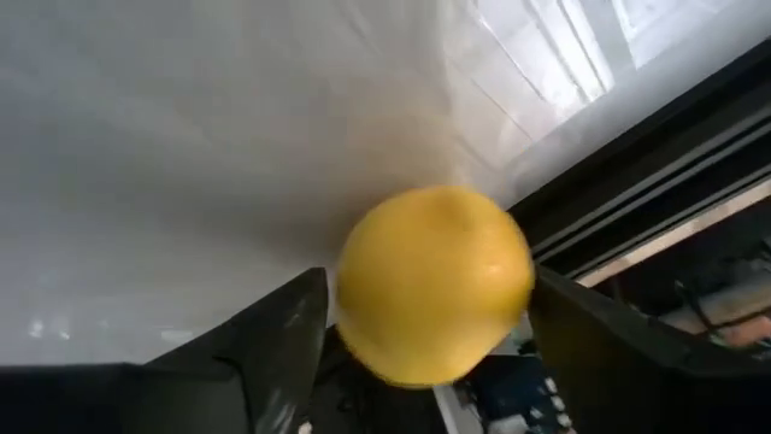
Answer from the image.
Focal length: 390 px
the round yellow fruit @ (x=435, y=283) camera depth	0.095 m
in-plane offset from the gripper axis to the round yellow fruit @ (x=435, y=283)	right by 0.000 m, up by 0.008 m
